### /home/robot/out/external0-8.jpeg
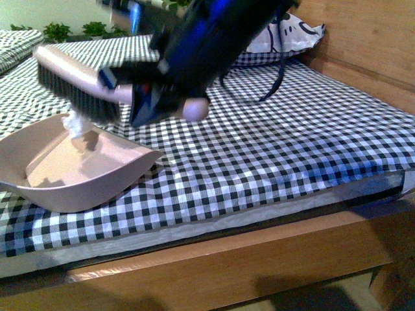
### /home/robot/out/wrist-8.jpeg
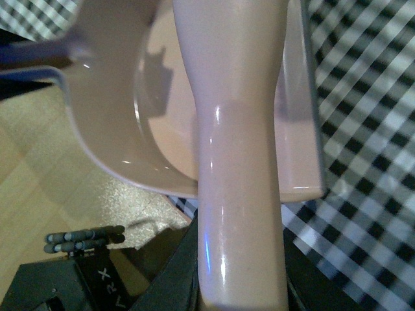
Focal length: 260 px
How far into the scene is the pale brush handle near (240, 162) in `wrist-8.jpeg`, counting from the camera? Roughly 7.2 cm
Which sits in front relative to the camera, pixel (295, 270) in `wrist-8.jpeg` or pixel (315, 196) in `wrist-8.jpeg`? Pixel (295, 270) in `wrist-8.jpeg`
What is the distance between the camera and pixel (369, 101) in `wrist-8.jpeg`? Roughly 17.7 cm
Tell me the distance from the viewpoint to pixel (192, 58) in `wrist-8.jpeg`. Roughly 8.5 cm
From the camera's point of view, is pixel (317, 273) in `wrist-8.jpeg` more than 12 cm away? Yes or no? No
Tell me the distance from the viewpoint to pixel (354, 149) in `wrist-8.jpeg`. Roughly 17.4 cm
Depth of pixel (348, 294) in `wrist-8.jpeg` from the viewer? Roughly 16.1 cm
